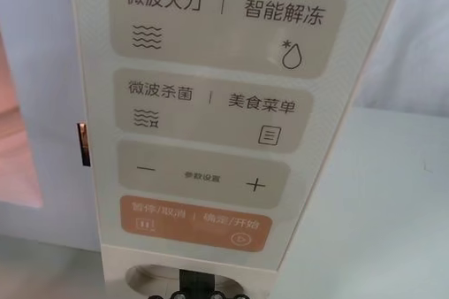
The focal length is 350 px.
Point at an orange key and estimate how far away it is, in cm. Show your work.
Position in the image: (194, 225)
Edges: (120, 213), (267, 235)
Size in pixels = sqrt((267 - 120)^2 + (235 - 213)^2) = 149 px
Physical size: about 5.9 cm
Distance from the camera = focal length * physical size / size in pixels = 350 * 5.9 / 149 = 13.9 cm
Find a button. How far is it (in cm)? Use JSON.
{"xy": [161, 280], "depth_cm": 17.4}
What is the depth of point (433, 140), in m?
0.352
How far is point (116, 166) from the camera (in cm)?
12.4
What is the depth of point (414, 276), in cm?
22.6
